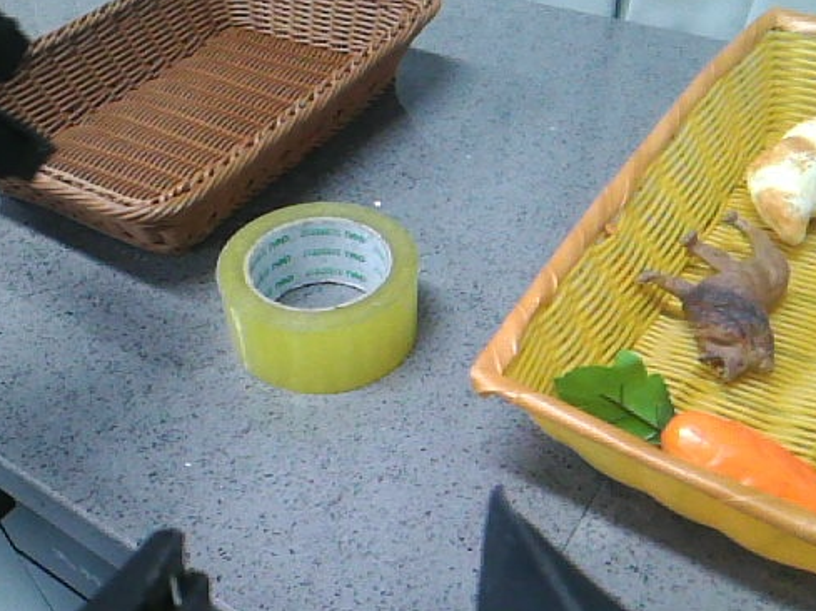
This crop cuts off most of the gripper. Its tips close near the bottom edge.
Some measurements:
the tape offset from the gripper tips along pointing direction ... 0.30 m
TCP lateral offset to the tape ... left: 0.01 m
the small brown toy animal at (725, 306) horizontal side vs hand ... right
lateral correction for the carrot ... right
measured fingertip distance to the green leaf ... 0.28 m
